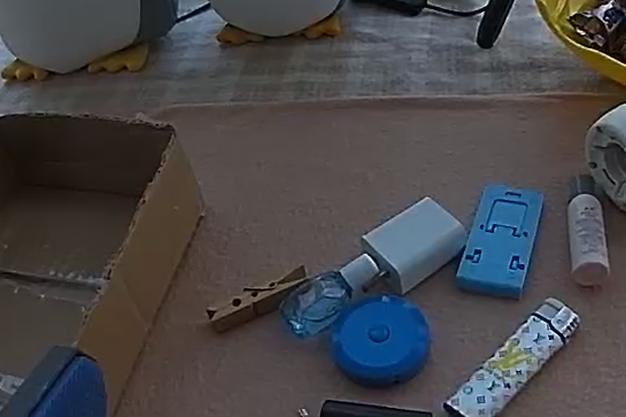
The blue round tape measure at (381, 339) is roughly 4.9 centimetres across.
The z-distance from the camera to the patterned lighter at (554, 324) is 34.2 centimetres.
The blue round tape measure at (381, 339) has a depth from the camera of 34.2 centimetres.
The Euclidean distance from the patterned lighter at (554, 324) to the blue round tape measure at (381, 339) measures 8.6 centimetres.
